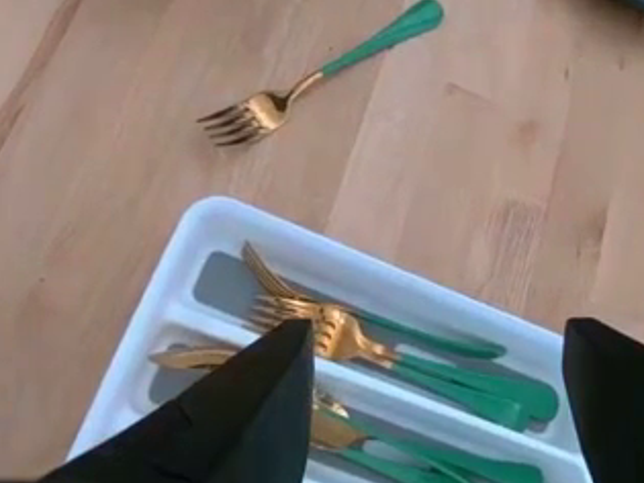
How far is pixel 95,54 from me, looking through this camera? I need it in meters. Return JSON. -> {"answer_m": 0.406}
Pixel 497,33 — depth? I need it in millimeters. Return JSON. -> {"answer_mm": 474}
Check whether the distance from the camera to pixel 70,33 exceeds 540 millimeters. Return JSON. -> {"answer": false}
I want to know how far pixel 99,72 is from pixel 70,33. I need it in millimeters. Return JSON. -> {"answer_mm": 29}
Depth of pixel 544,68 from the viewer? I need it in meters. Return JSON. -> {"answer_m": 0.476}
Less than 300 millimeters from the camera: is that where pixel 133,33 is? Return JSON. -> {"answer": false}
